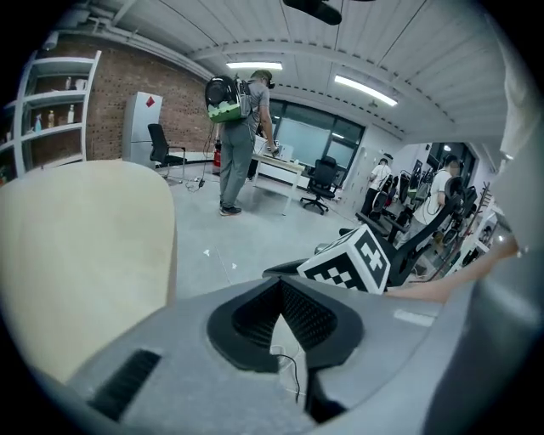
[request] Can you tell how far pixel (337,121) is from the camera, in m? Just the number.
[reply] 3.19
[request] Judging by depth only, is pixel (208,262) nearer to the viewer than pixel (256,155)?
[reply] yes
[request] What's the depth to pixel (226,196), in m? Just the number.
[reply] 1.48
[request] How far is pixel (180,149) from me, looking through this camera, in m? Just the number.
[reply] 2.77
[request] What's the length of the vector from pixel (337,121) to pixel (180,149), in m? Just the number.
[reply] 4.60
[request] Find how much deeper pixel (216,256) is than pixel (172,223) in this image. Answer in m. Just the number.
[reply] 0.82
